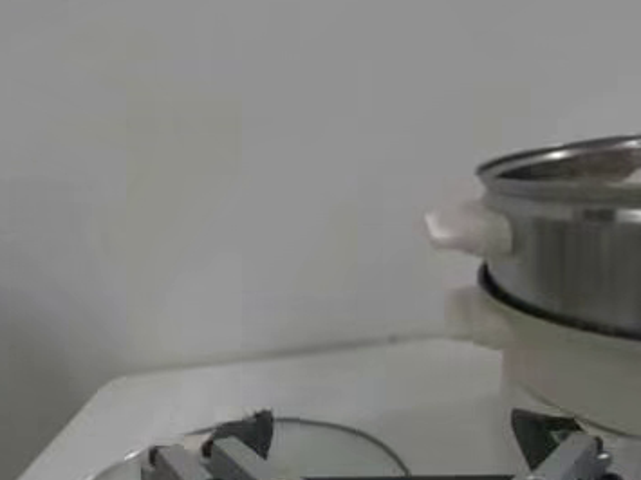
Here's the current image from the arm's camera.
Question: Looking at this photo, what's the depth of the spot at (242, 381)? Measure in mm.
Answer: Estimated at 660 mm.

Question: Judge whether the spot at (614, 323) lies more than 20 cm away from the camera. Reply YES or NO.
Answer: YES.

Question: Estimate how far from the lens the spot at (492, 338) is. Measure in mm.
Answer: Depth: 356 mm.

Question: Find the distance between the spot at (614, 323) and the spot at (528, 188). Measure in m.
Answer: My estimate is 0.082 m.

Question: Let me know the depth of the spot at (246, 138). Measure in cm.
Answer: It's 66.8 cm away.

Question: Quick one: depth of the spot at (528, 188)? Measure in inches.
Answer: About 12.2 in.

